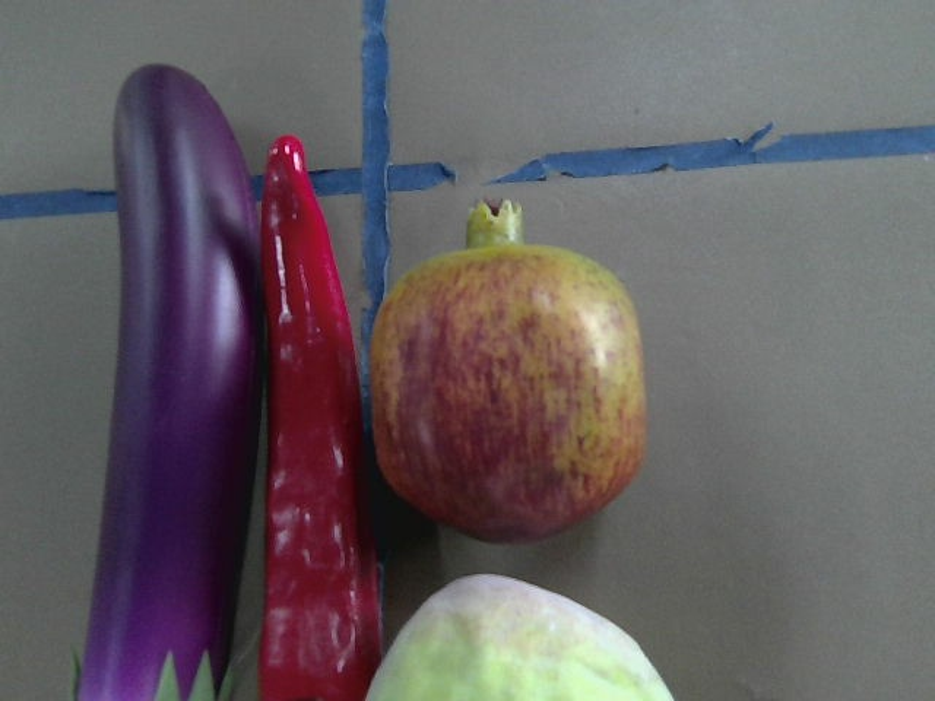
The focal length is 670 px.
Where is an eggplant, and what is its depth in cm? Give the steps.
Location: (190, 343)
Edge pixels: (115, 382), (260, 392)
Span in pixels = sqrt((260 - 115)^2 + (392 - 382)^2) = 145 px
True span: about 4.1 cm
Depth = focal length * true span / span in pixels = 670 * 4.1 / 145 = 18.9 cm
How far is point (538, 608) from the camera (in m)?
0.160
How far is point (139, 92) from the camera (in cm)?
21.3
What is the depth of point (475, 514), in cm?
15.8
